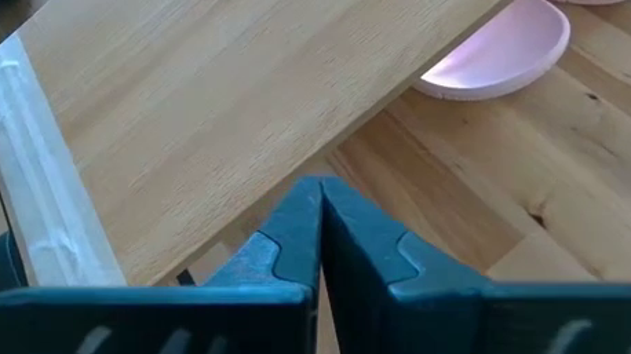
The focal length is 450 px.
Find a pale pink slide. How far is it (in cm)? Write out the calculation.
Location: (514, 47)
Edge pixels: (452, 98), (559, 12)
Size in pixels = sqrt((559 - 452)**2 + (98 - 12)**2) = 137 px
True size ~ 8.7 cm
Depth = focal length * true size / size in pixels = 450 * 8.7 / 137 = 28.6 cm
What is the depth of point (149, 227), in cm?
21.0
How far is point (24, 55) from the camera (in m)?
0.278
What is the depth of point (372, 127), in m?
0.334
